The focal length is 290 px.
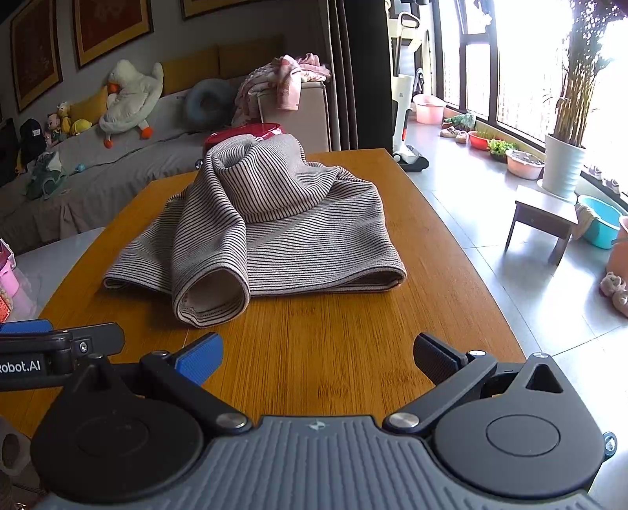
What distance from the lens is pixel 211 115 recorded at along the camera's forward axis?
133.7cm

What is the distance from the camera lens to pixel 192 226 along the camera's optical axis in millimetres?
271

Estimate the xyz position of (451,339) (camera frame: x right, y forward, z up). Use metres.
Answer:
(0.102, 0.202, -0.056)

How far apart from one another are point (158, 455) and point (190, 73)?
6.358ft

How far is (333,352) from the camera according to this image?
0.206m

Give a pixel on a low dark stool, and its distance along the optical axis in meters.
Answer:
[544, 220], 0.983 meters

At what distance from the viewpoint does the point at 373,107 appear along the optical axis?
1346 mm

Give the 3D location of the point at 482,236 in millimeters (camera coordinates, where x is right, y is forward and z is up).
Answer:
(781, 1228, 142)

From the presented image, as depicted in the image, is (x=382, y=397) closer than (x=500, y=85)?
Yes

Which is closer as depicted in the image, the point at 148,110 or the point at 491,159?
the point at 148,110

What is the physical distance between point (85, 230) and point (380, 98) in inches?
65.40

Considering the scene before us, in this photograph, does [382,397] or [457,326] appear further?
[457,326]

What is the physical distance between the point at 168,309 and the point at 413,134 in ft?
9.746

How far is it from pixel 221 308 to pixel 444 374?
7.30 inches

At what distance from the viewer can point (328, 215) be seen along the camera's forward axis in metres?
0.338

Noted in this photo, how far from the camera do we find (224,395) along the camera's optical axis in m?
0.183

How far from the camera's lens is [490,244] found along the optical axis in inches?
46.08

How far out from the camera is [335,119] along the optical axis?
1.109 meters
